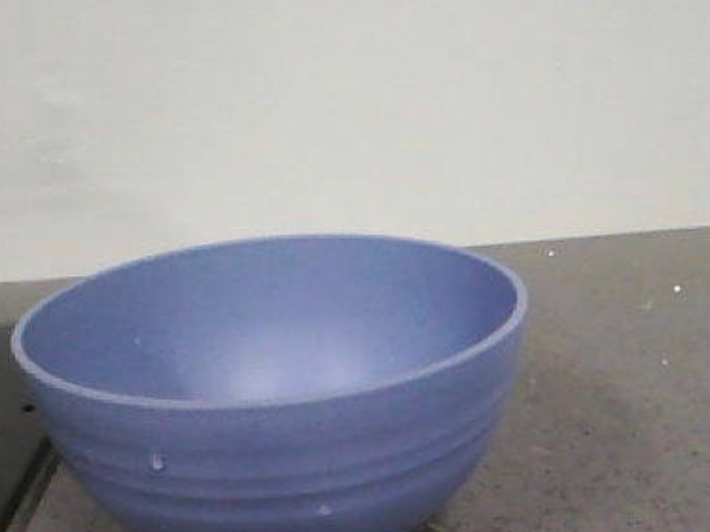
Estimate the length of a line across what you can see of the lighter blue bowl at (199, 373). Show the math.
Real size ≈ 12.2 cm
Edge pixels: (51, 437), (515, 363)
Apparent size = sqrt((515 - 51)^2 + (437 - 363)^2) = 470 px
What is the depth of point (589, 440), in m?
0.34
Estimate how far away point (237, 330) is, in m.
0.34
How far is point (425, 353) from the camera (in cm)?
32.5
